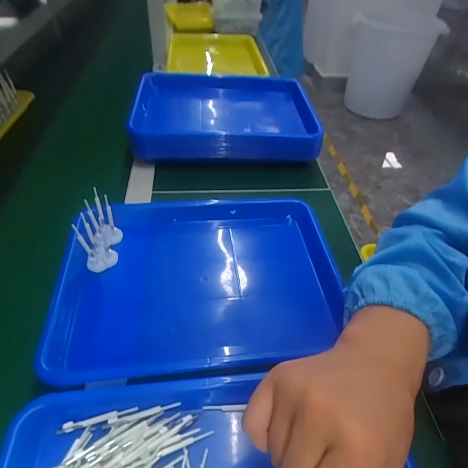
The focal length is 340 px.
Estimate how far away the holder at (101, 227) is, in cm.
43.5
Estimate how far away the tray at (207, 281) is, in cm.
44.6
